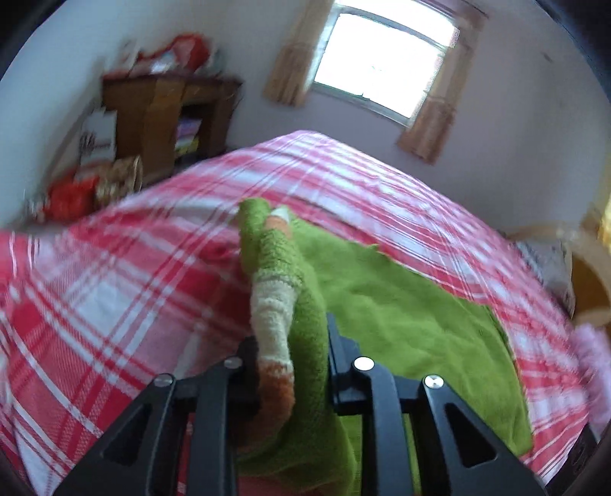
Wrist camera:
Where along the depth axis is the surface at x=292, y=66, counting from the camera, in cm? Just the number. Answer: 139.5
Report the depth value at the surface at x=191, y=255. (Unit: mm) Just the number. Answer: 188
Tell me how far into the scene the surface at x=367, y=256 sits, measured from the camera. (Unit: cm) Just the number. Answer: 27.5
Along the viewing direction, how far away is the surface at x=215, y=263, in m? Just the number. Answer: 0.192
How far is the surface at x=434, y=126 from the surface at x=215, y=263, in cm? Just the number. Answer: 196.3
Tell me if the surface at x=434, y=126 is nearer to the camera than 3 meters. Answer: Yes.
